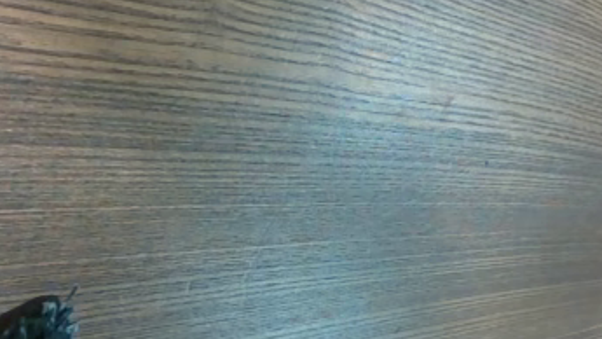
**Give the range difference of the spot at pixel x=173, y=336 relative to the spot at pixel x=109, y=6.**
approximately 4.4 centimeters

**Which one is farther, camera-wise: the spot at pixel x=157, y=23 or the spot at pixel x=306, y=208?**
the spot at pixel x=306, y=208

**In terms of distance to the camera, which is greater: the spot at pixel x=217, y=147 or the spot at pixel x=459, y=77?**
the spot at pixel x=459, y=77

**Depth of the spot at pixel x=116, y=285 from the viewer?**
approximately 16.6 centimeters

